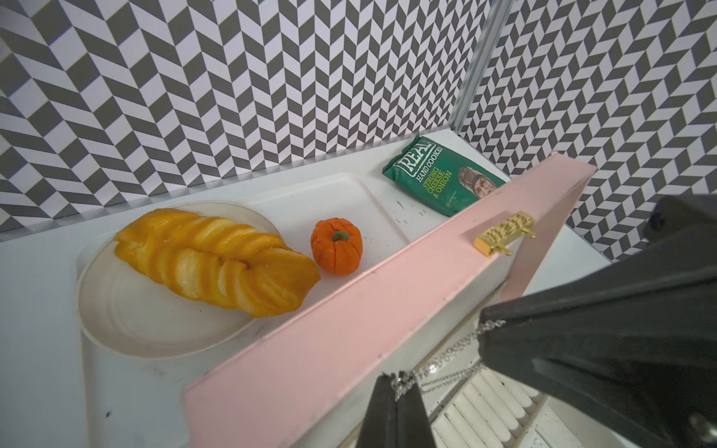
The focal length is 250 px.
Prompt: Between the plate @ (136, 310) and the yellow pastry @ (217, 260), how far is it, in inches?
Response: Approximately 4.2 in.

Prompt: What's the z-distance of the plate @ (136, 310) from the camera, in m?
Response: I'd estimate 0.278 m.

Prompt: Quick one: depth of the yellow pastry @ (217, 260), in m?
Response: Approximately 0.274 m.

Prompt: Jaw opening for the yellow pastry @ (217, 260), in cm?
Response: Something like 9.5 cm.

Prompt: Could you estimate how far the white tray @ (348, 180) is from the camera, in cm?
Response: Maybe 48.1 cm.

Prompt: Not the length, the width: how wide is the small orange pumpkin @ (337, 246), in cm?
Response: Probably around 6.8 cm.

